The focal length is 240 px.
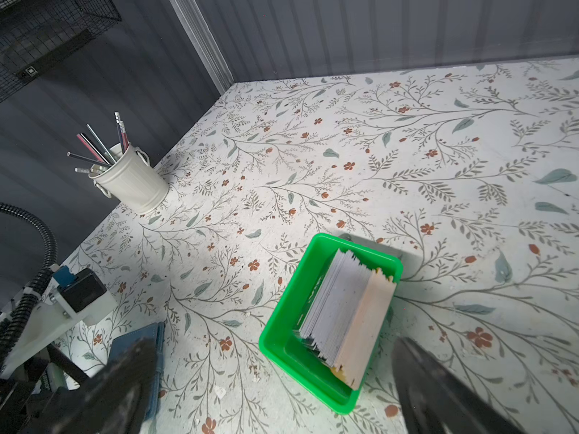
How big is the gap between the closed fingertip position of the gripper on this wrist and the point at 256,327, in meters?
0.21

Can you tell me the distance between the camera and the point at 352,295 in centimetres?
22.3

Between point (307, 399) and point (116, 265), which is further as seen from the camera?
point (116, 265)

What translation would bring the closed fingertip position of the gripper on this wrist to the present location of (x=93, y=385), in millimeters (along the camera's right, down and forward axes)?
(-52, -1, -25)

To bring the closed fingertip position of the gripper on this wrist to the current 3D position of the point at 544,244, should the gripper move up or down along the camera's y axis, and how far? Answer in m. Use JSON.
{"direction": "up", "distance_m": 0.025}

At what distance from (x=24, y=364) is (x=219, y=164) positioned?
39.9cm

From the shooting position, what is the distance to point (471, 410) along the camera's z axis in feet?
0.21

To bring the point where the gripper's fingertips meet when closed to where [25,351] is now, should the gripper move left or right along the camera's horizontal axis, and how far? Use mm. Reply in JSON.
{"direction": "left", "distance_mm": 219}

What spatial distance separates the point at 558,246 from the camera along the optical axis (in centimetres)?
23.5

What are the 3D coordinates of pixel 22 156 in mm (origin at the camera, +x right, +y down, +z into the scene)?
(-555, -117, 466)

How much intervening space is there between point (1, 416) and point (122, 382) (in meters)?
0.21

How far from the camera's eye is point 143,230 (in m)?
0.48

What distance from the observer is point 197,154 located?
0.58 m

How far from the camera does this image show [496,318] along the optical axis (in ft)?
0.72

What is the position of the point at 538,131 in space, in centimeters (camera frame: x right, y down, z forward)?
(29.2, -9.4, 30.3)

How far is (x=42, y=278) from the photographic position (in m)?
0.22

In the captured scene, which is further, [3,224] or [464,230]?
[3,224]

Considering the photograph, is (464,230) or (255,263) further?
(255,263)

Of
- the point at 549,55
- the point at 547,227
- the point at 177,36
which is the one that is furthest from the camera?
the point at 177,36

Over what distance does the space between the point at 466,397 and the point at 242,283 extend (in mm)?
286

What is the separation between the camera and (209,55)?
72.7 cm

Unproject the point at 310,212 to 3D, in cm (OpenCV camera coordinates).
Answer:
(2.9, -0.6, 35.6)

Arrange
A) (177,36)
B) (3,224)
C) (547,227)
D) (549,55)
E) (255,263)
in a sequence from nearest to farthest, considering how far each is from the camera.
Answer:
(547,227), (255,263), (549,55), (3,224), (177,36)

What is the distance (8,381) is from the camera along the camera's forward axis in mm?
183

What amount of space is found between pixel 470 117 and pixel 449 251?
20.2 cm

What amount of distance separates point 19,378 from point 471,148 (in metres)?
0.51

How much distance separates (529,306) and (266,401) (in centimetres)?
24.6
